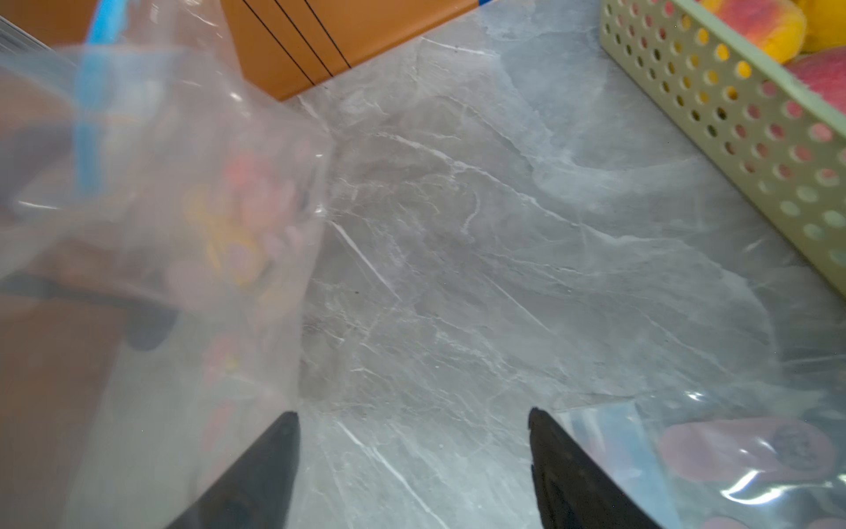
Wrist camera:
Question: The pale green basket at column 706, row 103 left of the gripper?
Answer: Nope.

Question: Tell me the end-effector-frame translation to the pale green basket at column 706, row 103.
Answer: 18.0cm right, 8.6cm up, 14.3cm forward.

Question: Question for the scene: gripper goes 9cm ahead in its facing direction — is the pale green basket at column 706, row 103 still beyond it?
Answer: Yep.

